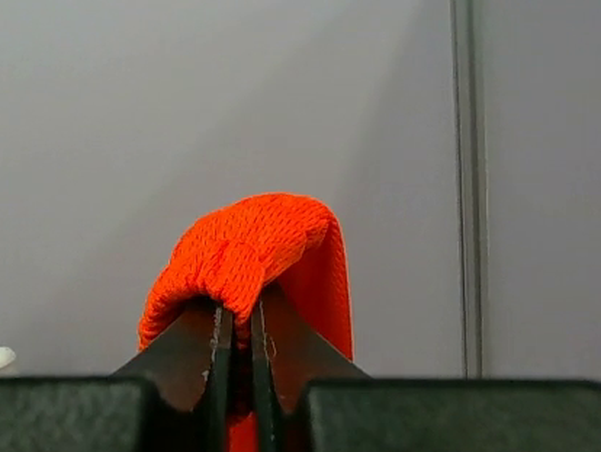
Query: Is it the surface at 373,106 or the surface at 411,374 that's closer to the camera? Format: JSON
Result: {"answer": "surface at 373,106"}
Query: Depth estimate for the surface at 497,304, please. Report lengths in centimeters. Roughly is fine. Format: JSON
Result: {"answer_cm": 82}
Query: Determine the additional camera distance of the surface at 468,301 over the surface at 315,106. Report lengths in centimeters. Roughly is fine. Format: JSON
Result: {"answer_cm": 12}
Query: Measure how far the surface at 373,106 and the surface at 411,374 are from each other. Report lengths in centimeters. Roughly is fine. Format: JSON
Result: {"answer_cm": 41}
Query: What's the as-the-crow-flies distance from the surface at 497,304 to the surface at 266,90 in centimeters? Roughly is fine. Format: JSON
Result: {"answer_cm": 43}
Query: camera to the surface at 116,262 distance pls
Report lengths in centimeters. Roughly is fine. Format: JSON
Result: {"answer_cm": 77}
